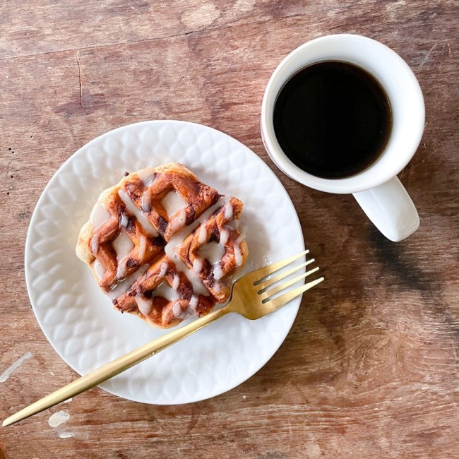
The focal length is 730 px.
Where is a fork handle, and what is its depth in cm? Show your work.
Pixel: (114, 366)
Edges: (2, 425), (229, 308)
Apparent span = √((229 − 2)² + (425 − 308)²) = 255 px
Physical span ≈ 15.0 cm
Depth = focal length × physical span ÷ apparent span = 730 × 15.0 ÷ 255 = 42.9 cm
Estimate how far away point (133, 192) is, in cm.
41.7
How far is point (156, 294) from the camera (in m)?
0.434
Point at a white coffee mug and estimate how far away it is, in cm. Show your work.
Pixel: (397, 147)
Edges: (325, 37), (404, 238)
Apparent span = √((404 − 325)² + (238 − 37)²) = 216 px
Physical span ≈ 11.6 cm
Depth = focal length × physical span ÷ apparent span = 730 × 11.6 ÷ 216 = 39.2 cm
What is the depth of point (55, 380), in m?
0.470
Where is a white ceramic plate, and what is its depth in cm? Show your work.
Pixel: (125, 332)
Edges: (148, 402), (165, 121)
Apparent span = √((165 − 148)² + (402 − 121)²) = 282 px
Physical span ≈ 17.1 cm
Depth = focal length × physical span ÷ apparent span = 730 × 17.1 ÷ 282 = 44.3 cm
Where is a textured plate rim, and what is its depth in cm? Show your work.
Pixel: (32, 227)
Edges: (58, 170), (272, 356)
Apparent span = √((272 − 58)² + (356 − 170)²) = 284 px
Physical span ≈ 17.1 cm
Depth = focal length × physical span ÷ apparent span = 730 × 17.1 ÷ 284 = 44.0 cm
